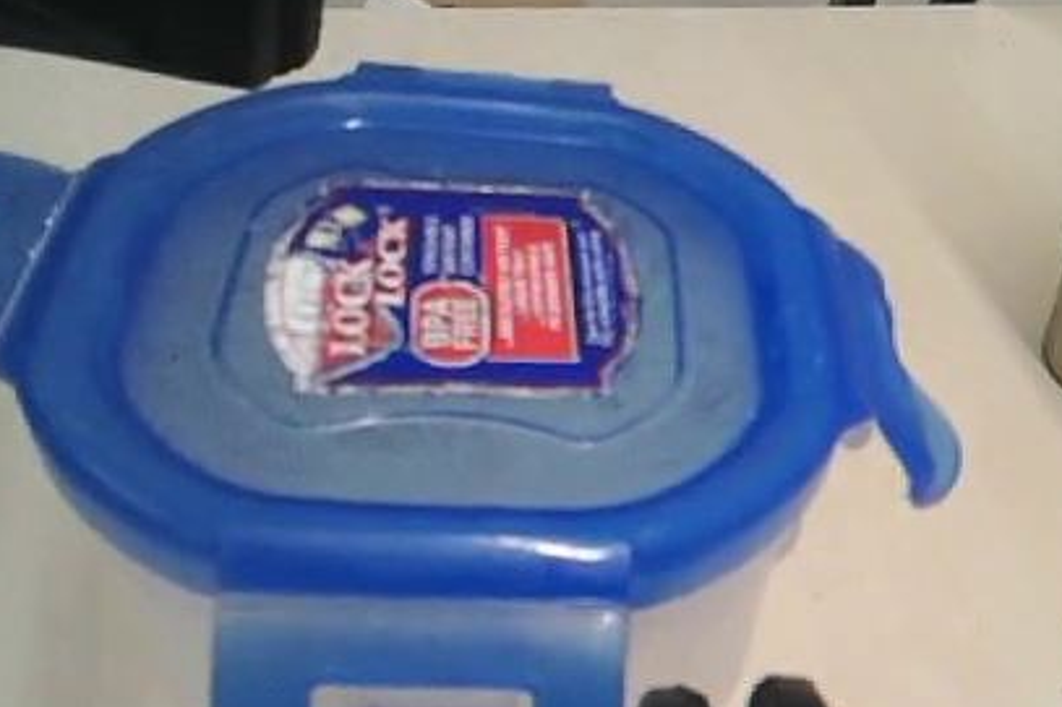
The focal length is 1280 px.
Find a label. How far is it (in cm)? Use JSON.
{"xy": [405, 283], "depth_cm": 13.5}
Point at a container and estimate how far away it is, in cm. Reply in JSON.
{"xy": [463, 379], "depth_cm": 12.5}
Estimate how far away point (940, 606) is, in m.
0.35
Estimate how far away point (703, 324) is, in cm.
13.5
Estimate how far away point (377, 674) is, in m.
0.11
